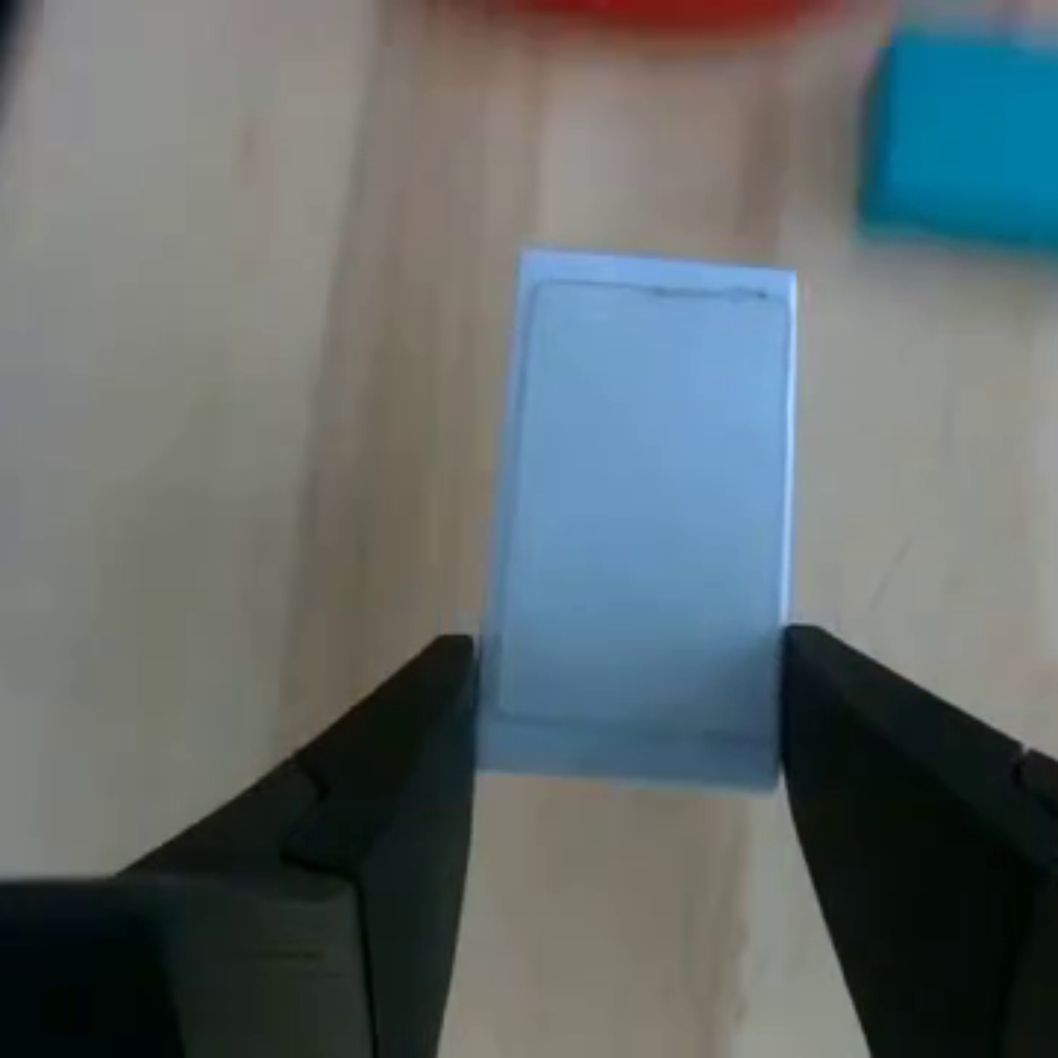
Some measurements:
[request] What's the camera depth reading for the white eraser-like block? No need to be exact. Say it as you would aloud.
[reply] one hundred five millimetres
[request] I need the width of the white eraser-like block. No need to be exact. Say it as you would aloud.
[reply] thirty-two millimetres
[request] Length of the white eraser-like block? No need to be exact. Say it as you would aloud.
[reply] fifty-nine millimetres
